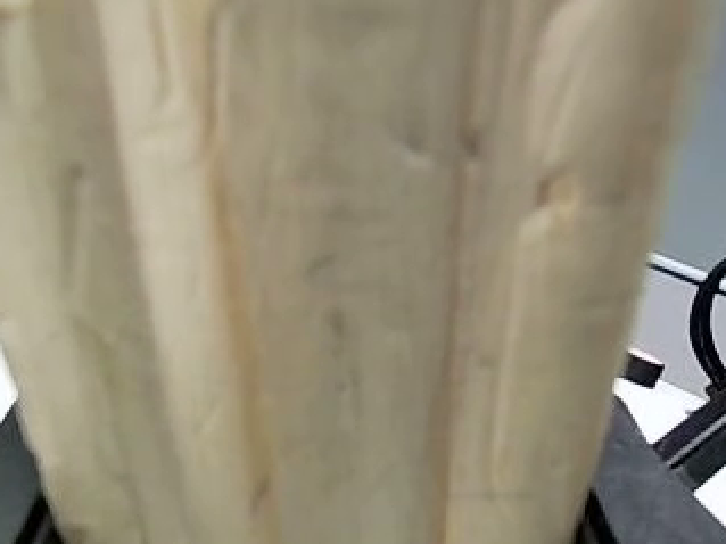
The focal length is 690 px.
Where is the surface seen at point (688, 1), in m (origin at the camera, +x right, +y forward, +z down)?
(0.020, 0.043, -0.016)

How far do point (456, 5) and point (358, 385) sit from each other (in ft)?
0.089

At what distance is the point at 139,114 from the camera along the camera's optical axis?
0.044 m

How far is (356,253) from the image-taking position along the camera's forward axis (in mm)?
48

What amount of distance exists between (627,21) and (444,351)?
0.025 m

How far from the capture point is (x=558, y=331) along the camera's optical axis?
0.052m

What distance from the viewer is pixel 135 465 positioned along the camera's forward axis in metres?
0.055

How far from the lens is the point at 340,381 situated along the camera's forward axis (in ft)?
0.170

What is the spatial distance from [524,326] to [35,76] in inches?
1.46

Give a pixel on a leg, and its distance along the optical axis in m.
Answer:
(312, 226), 0.047 m

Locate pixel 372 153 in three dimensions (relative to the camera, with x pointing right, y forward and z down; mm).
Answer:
(1, 45, -8)

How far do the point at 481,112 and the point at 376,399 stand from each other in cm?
2.2

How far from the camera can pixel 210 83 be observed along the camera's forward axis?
43 millimetres

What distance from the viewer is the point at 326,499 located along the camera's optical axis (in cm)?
5.6

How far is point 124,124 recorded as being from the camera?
4.4 centimetres
